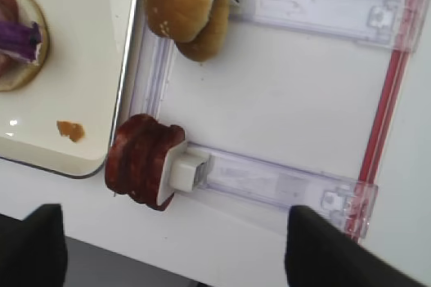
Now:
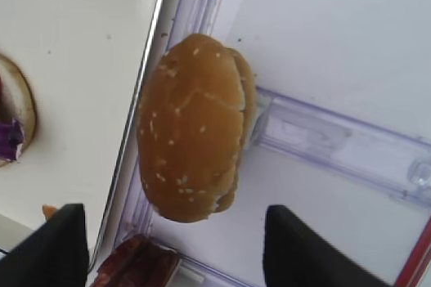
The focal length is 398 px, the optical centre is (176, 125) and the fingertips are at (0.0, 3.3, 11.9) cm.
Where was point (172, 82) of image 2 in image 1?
out of view
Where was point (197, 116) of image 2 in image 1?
out of view
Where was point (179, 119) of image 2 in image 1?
out of view
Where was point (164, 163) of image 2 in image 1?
out of view
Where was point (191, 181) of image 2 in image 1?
out of view
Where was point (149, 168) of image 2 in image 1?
out of view
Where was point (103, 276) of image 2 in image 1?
[121, 138]
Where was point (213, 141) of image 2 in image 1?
out of view
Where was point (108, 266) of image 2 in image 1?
[125, 129]
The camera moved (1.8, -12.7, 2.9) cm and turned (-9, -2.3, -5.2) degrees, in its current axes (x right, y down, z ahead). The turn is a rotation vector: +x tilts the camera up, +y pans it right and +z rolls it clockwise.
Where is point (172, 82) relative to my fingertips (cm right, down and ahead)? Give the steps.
In image 1: out of view, so can't triangulate
Depth ≈ 16.8 cm
Right of the camera = (x - centre x) · depth / focal length = (172 - 176) · 16.8 / 398 = -0.2 cm
Down from the camera = (y - centre y) · depth / focal length = (82 - 125) · 16.8 / 398 = -1.8 cm
Offset = (right, down, depth) - fingertips = (-0.2, -1.8, 16.8) - (0.0, 3.3, 11.9) = (-0.2, -5.1, 4.9) cm
Is that point where the fingertips would close? no
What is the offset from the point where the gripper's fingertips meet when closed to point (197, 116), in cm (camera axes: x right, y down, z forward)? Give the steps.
In image 1: out of view, so can't triangulate
Depth ≈ 15.4 cm
Right of the camera = (x - centre x) · depth / focal length = (197 - 176) · 15.4 / 398 = 0.8 cm
Down from the camera = (y - centre y) · depth / focal length = (116 - 125) · 15.4 / 398 = -0.3 cm
Offset = (right, down, depth) - fingertips = (0.8, -0.3, 15.4) - (0.0, 3.3, 11.9) = (0.8, -3.6, 3.5) cm
Is that point where the fingertips would close? no
